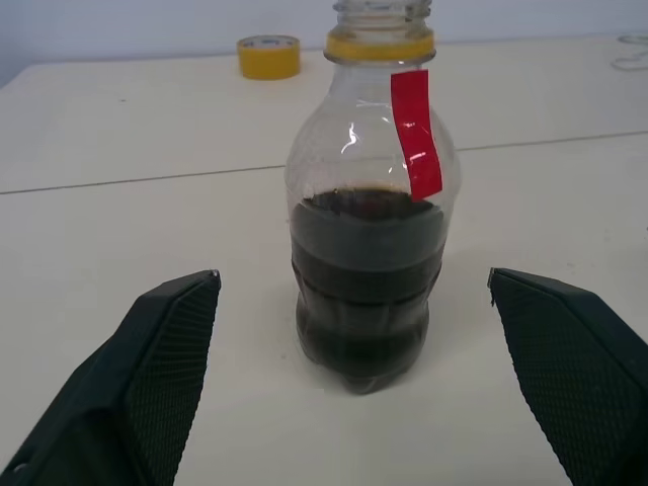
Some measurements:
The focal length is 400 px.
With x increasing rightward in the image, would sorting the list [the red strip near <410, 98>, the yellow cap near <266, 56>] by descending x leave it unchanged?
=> yes
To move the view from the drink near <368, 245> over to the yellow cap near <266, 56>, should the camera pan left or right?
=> left
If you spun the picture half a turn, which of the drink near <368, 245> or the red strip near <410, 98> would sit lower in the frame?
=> the red strip
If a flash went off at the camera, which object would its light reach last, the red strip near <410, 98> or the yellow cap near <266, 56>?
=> the yellow cap
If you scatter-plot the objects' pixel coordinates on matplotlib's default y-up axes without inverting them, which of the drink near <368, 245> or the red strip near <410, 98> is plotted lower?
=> the red strip
